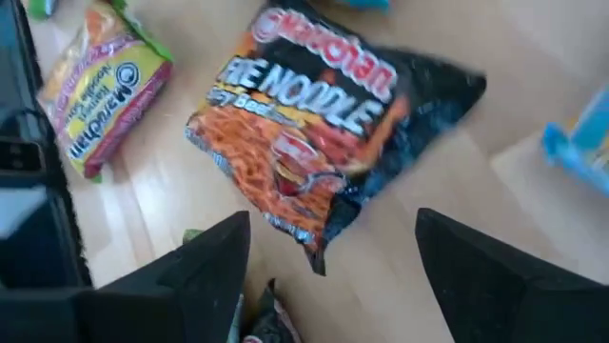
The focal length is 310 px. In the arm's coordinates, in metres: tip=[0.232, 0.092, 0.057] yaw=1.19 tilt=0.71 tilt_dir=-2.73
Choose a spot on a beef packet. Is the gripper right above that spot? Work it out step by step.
Beef packet: pixel (326, 110)
Going straight down, the gripper lands at: (389, 218)
Gap right in the image ≈ -0.018 m
Gap up in the image ≈ 0.052 m
Image right, in the arm's axes = (cos(yaw), sin(yaw)) = (cos(1.19), sin(1.19)) = (0.372, 0.928)
Image up, in the arm's axes = (-sin(yaw), cos(yaw)) = (-0.928, 0.372)
Move = gap right · image right + gap up · image up = -0.018 · (0.372, 0.928) + 0.052 · (-0.928, 0.372) = (-0.055, 0.003) m
New position = tip + move = (0.232, 0.092) + (-0.055, 0.003) = (0.177, 0.095) m
Distance to move = √((-0.055)² + 0.003²) = 0.055 m
Lined up (within 0.02 m)? 0.055 ≥ 0.02, so no
